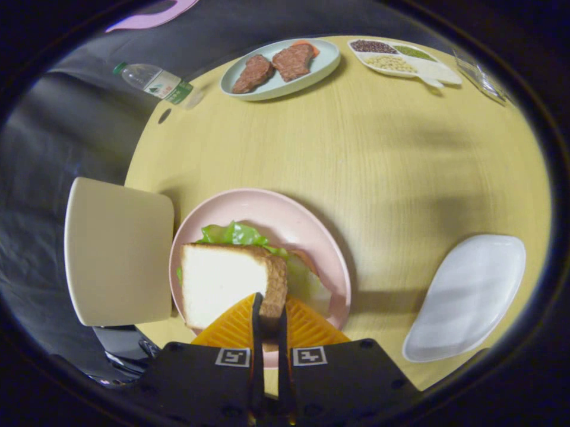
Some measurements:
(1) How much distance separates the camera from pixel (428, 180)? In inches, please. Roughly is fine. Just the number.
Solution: 5
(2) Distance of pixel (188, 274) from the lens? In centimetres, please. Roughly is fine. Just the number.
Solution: 16
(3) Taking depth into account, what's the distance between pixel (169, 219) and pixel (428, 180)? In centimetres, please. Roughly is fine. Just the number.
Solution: 32
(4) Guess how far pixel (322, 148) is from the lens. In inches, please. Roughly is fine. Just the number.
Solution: 7
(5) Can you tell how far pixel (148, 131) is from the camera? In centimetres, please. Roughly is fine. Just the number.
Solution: 42
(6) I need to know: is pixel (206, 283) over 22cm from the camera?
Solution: No.
